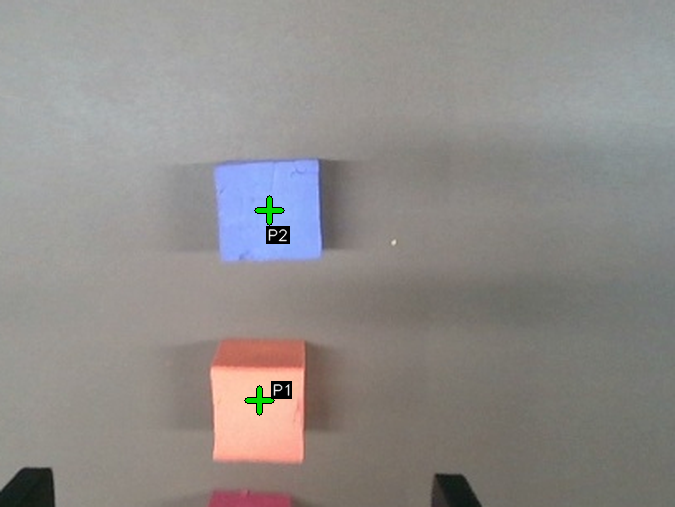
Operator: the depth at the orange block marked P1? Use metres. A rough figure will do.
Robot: 0.41 m.
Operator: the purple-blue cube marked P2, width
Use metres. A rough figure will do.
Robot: 0.06 m.
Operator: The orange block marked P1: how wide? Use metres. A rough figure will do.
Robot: 0.06 m.
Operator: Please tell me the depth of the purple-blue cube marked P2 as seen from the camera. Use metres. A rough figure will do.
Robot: 0.38 m.
